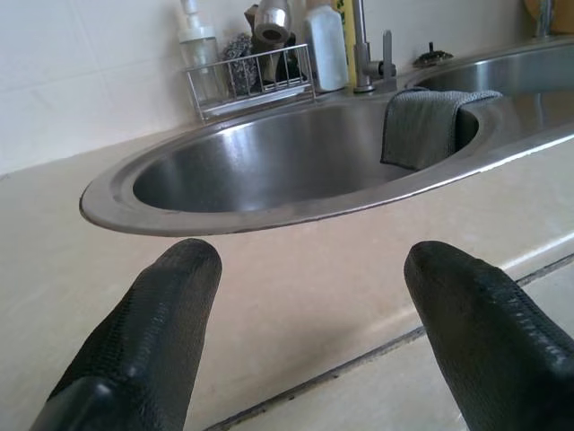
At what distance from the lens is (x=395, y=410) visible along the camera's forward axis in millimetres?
131

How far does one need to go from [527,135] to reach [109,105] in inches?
22.07

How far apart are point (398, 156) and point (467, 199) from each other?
1.127 feet

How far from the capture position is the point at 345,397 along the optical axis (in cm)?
12.0

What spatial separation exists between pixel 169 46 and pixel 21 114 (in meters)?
0.238

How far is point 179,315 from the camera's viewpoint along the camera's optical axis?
0.072 metres

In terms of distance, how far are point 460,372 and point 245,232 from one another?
143mm

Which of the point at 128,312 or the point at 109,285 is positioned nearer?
the point at 128,312

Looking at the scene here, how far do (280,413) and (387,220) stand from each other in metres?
0.105

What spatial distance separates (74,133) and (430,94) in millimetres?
525

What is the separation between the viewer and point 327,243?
173mm

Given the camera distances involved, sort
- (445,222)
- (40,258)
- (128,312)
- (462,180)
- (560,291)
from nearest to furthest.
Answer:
(128,312), (560,291), (445,222), (462,180), (40,258)

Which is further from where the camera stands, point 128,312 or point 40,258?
point 40,258

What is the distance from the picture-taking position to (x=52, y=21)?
19.93 inches

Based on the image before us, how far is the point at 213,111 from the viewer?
1.846 ft

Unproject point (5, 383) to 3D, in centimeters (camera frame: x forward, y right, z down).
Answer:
(13.2, -10.3, 6.1)

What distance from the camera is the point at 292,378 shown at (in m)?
0.113

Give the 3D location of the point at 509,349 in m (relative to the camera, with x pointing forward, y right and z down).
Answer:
(0.061, 0.037, 0.023)

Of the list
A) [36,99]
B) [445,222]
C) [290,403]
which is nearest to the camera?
[290,403]

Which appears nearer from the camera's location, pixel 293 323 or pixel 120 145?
pixel 293 323

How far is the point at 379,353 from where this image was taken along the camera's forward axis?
0.120 meters

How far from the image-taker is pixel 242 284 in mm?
157

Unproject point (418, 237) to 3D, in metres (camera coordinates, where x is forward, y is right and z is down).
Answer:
(0.163, 0.057, 0.010)
